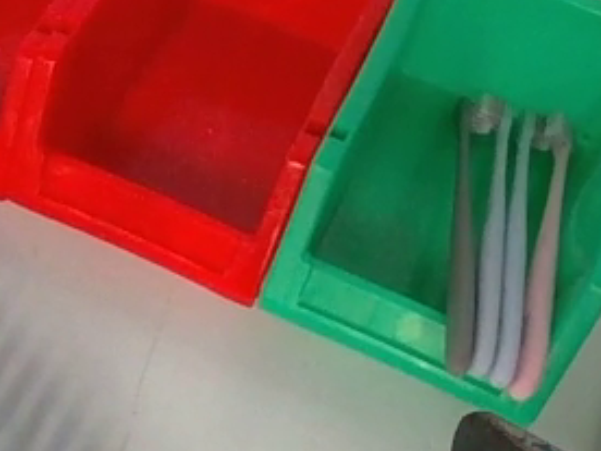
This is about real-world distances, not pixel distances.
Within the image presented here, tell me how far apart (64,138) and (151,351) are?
10.4cm

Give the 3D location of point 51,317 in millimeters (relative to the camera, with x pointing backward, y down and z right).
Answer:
(-407, 41, -112)

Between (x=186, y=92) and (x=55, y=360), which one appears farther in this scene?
(x=186, y=92)

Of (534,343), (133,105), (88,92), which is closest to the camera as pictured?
(534,343)

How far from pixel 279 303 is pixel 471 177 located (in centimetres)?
11.3

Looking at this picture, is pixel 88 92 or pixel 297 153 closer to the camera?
pixel 297 153

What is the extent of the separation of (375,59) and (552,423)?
0.564 ft

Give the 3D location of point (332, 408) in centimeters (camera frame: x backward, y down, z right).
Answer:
(-40.3, 7.9, 1.3)

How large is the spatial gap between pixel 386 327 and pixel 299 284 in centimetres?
3.9

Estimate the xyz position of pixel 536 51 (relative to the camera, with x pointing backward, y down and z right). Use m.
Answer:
(-0.458, -0.079, 0.107)

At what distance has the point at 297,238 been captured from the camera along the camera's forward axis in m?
0.376

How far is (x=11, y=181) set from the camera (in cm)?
40.0

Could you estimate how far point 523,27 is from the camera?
452mm

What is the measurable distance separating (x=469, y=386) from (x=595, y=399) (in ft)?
0.248

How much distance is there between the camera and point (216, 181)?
0.451 meters

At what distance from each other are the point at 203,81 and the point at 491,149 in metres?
0.145

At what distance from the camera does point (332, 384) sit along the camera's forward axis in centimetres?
40.9

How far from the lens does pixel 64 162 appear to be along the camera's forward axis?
1.291 feet

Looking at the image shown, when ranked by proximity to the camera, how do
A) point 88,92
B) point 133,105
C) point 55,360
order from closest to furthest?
1. point 55,360
2. point 88,92
3. point 133,105

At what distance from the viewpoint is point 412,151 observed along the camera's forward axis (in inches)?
18.68

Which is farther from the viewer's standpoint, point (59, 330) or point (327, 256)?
point (327, 256)

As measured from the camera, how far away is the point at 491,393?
37.6 cm

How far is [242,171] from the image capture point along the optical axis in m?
0.457
